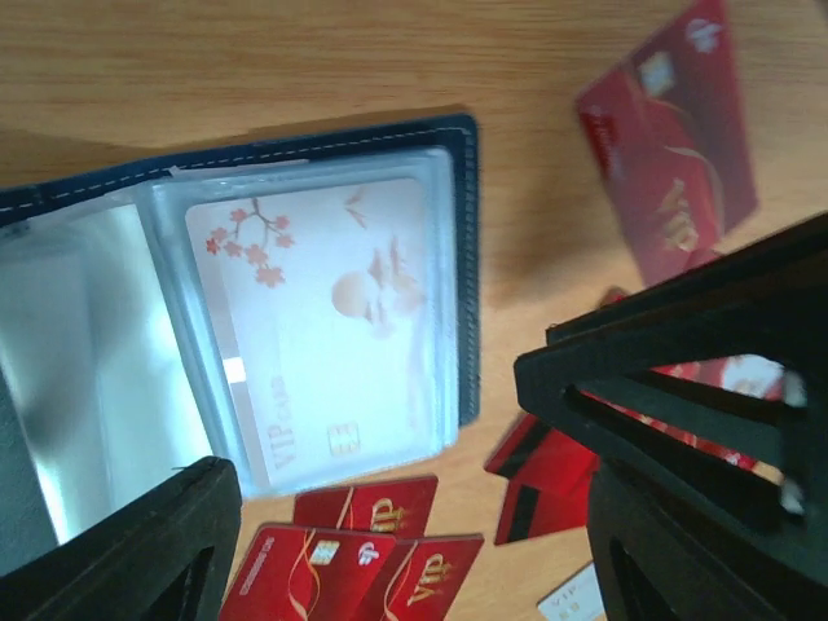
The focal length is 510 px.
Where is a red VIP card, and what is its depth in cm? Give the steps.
Location: (395, 507)
Opposite edges: (294, 522), (431, 505)
Apparent span = √((431 − 294)² + (522 − 505)²) = 138 px
Physical span ≈ 5.2 cm
Distance = focal length × physical span ÷ apparent span = 510 × 5.2 ÷ 138 = 19.2 cm
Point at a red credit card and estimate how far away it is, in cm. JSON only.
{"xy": [663, 123], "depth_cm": 15.6}
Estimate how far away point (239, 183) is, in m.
0.109
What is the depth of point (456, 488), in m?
0.196
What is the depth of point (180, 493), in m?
0.079
